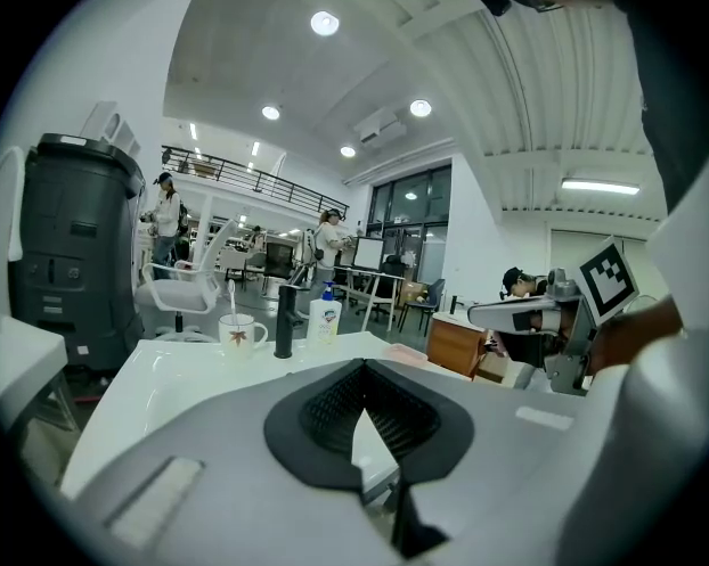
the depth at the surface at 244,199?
Around 4.43 metres.
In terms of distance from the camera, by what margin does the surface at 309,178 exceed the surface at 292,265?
Depth difference is 2.79 metres.
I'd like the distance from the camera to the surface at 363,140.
4.07 metres from the camera.
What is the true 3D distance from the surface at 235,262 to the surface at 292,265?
It's about 1.51 metres.
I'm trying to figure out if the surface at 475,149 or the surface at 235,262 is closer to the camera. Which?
The surface at 475,149 is closest.
